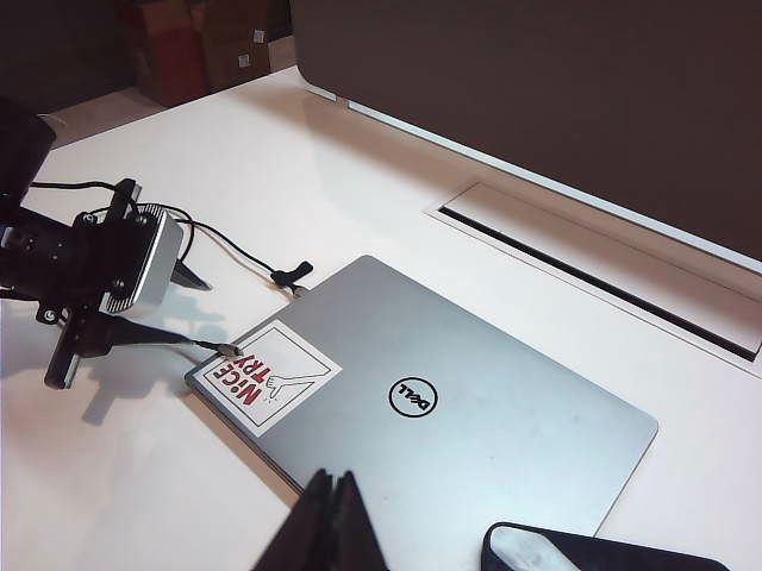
Please say if the laptop at 453,416 is on the left or right of the tool. Reply in plain English. Going by the photo, right.
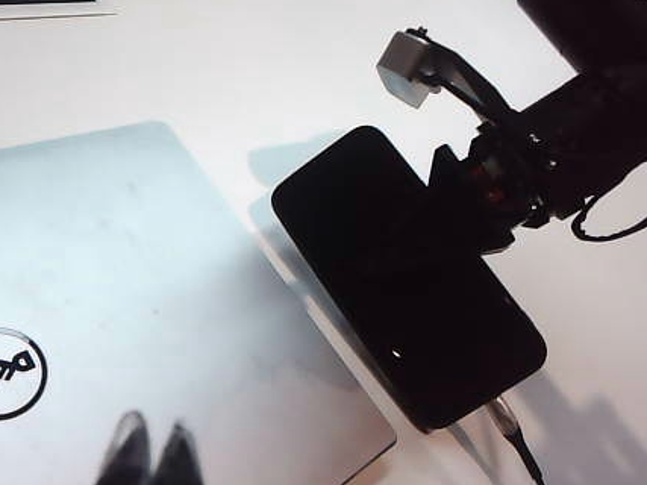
Please say if the phone at 408,273 is on the left or right of the tool. Reply in plain English. Going by the photo, right.
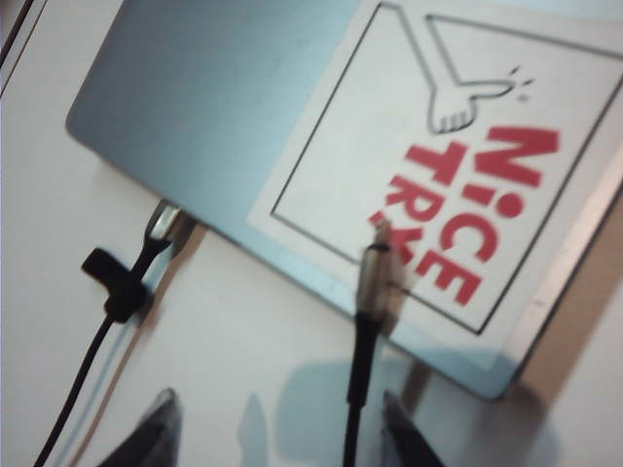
Please say if the paper-like white sticker at 458,165 is on the left or right of the tool. Reply in plain English. Going by the photo, right.
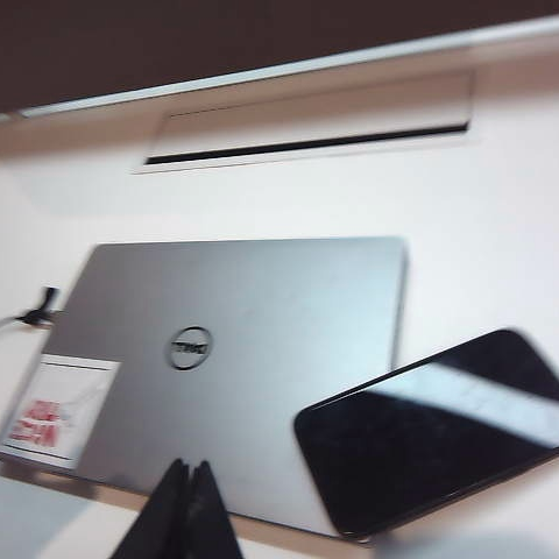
Please say if the phone is on the left or right of the tool. Reply in plain English. Going by the photo, right.
